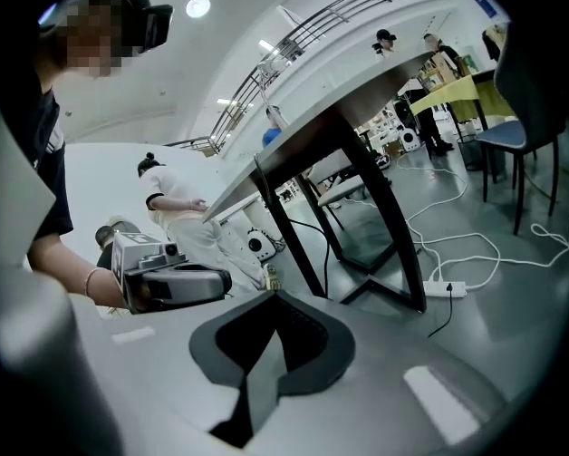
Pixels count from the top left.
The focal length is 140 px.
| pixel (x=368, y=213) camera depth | 126 cm. |
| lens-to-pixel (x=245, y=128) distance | 304 cm. |
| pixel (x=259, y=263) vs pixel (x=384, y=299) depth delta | 108 cm. |
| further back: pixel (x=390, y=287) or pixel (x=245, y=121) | Pixel (x=245, y=121). |
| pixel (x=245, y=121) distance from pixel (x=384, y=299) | 410 cm. |
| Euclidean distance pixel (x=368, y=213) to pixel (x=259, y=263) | 132 cm. |
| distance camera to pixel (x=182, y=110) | 313 cm. |
